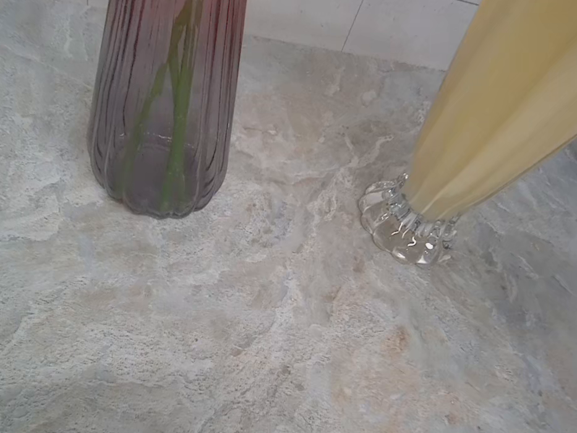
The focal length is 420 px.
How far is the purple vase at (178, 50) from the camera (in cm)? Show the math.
Actual size ~ 7.8 cm
Edge pixels: (102, 40), (238, 59)
Size in the image = sqrt((238 - 102)**2 + (59 - 40)**2) = 137 px
Depth = focal length * actual size / size in the image = 420 * 7.8 / 137 = 23.9 cm
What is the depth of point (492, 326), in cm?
33.7
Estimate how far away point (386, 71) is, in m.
0.54
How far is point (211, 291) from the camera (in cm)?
28.6
